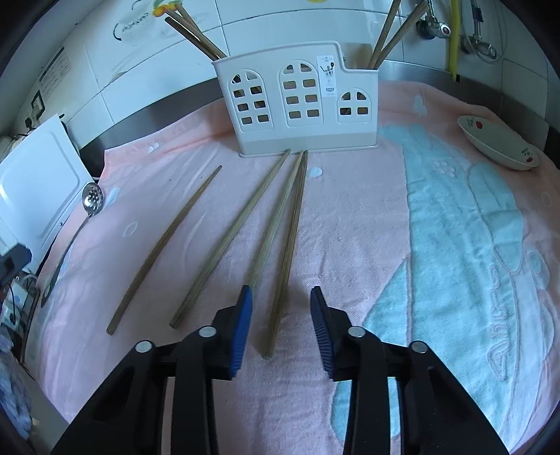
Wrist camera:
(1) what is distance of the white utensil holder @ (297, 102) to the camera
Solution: Approx. 214 millimetres
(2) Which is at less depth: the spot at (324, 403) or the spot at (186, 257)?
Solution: The spot at (324, 403)
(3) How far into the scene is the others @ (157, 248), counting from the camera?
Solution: Approx. 194 millimetres
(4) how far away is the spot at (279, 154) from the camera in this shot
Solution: Approx. 268 millimetres
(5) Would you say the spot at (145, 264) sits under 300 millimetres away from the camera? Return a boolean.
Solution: True
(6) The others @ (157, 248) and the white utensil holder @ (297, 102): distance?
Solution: Approx. 223 millimetres
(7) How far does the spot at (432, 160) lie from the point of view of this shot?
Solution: Approx. 216 millimetres
